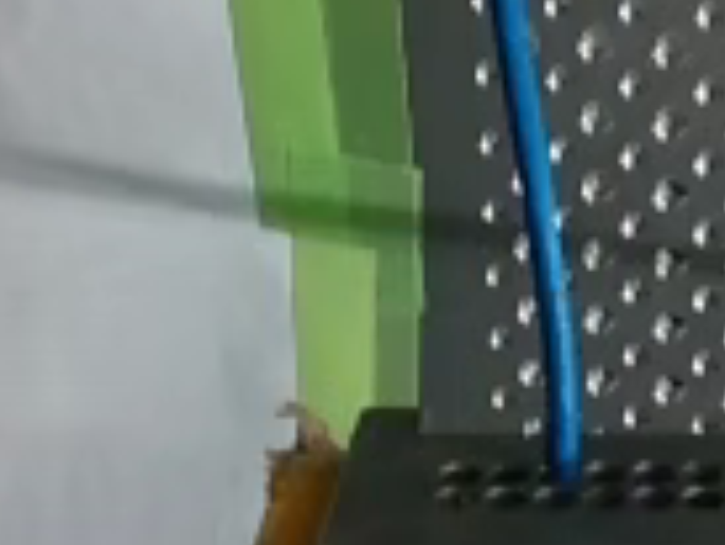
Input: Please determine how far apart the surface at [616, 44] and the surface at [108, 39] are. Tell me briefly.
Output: approx 5.9 inches
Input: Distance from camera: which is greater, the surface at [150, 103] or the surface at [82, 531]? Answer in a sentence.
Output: The surface at [82, 531] is further.
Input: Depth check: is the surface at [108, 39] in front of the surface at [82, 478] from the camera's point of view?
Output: yep
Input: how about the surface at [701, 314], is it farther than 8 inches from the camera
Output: yep
